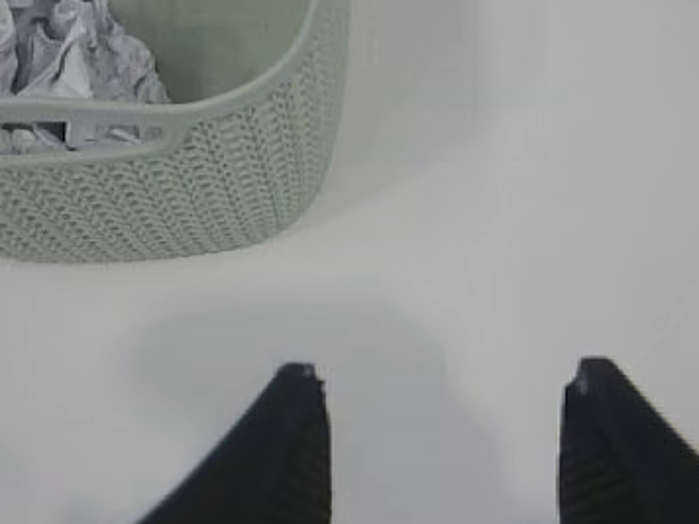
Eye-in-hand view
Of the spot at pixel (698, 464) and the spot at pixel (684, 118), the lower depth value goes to the spot at pixel (698, 464).
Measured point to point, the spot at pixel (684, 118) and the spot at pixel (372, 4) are 133 mm apart.
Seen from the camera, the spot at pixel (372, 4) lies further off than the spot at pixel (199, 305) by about 62 mm.
